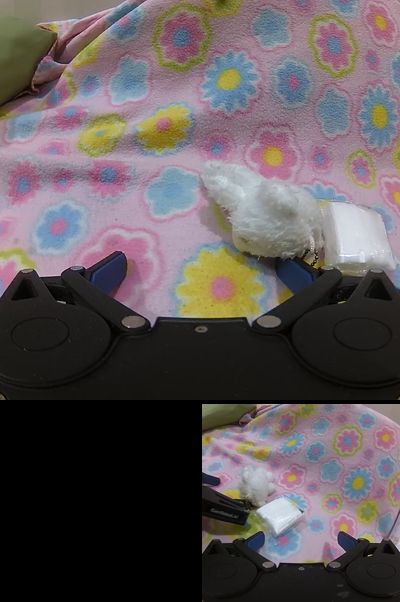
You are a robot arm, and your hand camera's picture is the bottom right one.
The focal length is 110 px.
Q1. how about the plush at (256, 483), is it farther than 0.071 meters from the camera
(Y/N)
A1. Y.

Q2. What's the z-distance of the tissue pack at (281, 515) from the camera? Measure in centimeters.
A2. ~16.4 centimeters.

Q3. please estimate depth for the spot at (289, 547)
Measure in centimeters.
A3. ~15.7 centimeters.

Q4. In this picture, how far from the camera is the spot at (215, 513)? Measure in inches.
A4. ~3.9 inches.

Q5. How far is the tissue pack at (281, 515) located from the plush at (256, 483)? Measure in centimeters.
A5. ~6.6 centimeters.

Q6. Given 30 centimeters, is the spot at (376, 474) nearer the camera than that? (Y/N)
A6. Y.

